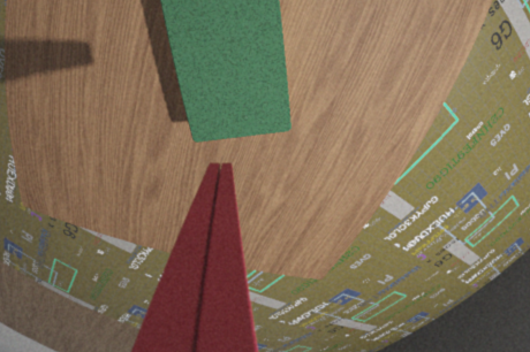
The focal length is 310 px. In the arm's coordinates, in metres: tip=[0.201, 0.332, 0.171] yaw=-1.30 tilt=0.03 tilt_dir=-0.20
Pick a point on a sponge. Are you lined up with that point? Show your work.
Sponge: pixel (229, 55)
Spot straight below the gripper: (235, 71)
Error right in the picture ≈ -0.003 m
Error up in the picture ≈ 0.010 m
Picture right, in the arm's axes = (cos(yaw), sin(yaw)) = (cos(-1.30), sin(-1.30)) = (0.267, -0.964)
Picture up, in the arm's axes = (-sin(yaw), cos(yaw)) = (0.964, 0.267)
Move = error right × picture right + error up × picture up = -0.003 × (0.267, -0.964) + 0.010 × (0.964, 0.267) = (0.009, 0.006) m
Goal = tip + move = (0.201, 0.332) + (0.009, 0.006) = (0.210, 0.338) m
Length of the move = √(0.009² + 0.006²) = 0.011 m
Lined up (within 0.02 m)? 0.011 < 0.02, so yes
